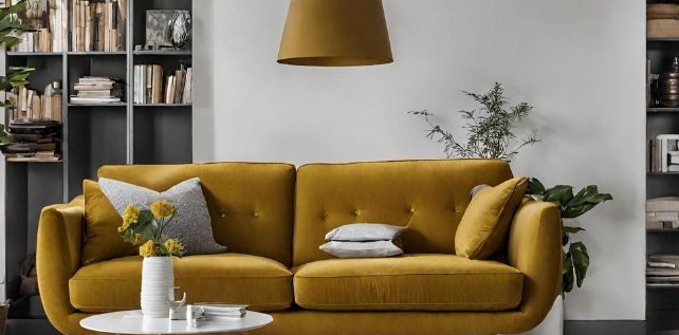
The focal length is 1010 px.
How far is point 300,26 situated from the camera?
3926mm

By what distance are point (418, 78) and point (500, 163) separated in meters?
0.73

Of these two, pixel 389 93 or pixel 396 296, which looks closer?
pixel 396 296

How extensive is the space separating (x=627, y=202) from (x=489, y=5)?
1247mm

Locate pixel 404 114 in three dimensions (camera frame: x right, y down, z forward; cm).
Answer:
(34, -28, 538)

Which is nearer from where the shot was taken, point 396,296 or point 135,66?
point 396,296

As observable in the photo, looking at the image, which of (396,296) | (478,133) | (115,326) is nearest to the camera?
(115,326)

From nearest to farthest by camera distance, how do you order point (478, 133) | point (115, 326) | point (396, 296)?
point (115, 326) → point (396, 296) → point (478, 133)

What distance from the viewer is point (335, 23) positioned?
153 inches

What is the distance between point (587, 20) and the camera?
535 centimetres

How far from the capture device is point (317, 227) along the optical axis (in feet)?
15.9

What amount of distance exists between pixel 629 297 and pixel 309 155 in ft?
5.95

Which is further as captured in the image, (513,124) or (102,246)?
(513,124)

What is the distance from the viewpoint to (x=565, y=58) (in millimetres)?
5360

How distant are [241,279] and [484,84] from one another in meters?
1.89

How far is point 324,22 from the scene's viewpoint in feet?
12.8

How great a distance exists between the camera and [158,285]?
3.32 m

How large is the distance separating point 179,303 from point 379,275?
1106 mm

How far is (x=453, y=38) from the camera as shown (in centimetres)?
539

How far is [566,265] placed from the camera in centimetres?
498

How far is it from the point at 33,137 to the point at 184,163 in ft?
2.79

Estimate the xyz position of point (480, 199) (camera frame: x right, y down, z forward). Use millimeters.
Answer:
(626, 142, 4542)

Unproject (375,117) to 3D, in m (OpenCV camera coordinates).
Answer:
(0.19, -0.26, 5.38)
